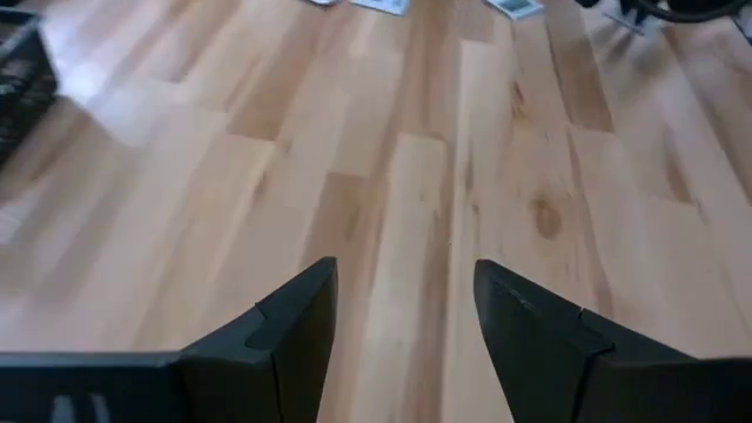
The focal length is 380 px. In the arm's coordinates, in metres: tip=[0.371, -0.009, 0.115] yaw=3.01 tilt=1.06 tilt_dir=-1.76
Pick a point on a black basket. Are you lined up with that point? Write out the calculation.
Black basket: pixel (27, 74)
Where the gripper would land if lowered straight down: (378, 390)
Gap right in the image ≈ -0.239 m
Gap up in the image ≈ 0.177 m
Image right, in the arm's axes = (cos(yaw), sin(yaw)) = (cos(3.01), sin(3.01)) = (-0.991, 0.131)
Image up, in the arm's axes = (-sin(yaw), cos(yaw)) = (-0.131, -0.991)
Move = gap right * image right + gap up * image up = -0.239 * (-0.991, 0.131) + 0.177 * (-0.131, -0.991) = (0.214, -0.207) m
Target = tip + move = (0.371, -0.009) + (0.214, -0.207) = (0.585, -0.216) m
Length of the move = sqrt(0.214^2 + (-0.207)^2) = 0.298 m
Lined up (within 0.02 m)? 0.298 >= 0.02, so no
